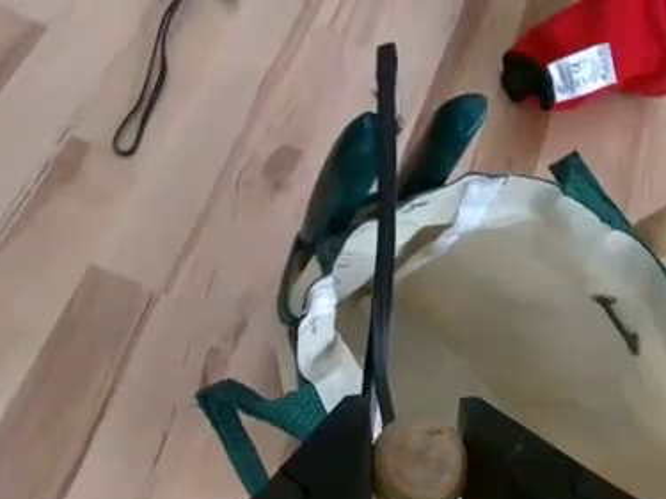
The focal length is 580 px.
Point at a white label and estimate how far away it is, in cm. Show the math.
Pixel: (581, 71)
Endpoints: (552, 82), (613, 62)
Span in the image = sqrt((613 - 552)**2 + (82 - 62)**2) = 64 px
Actual span ~ 3.9 cm
Depth = focal length * actual span / span in the image = 580 * 3.9 / 64 = 35.3 cm
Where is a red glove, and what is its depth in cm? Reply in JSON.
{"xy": [610, 45], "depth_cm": 36.4}
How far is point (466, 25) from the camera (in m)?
0.41
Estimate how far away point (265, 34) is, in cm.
37.1
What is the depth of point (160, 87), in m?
0.34
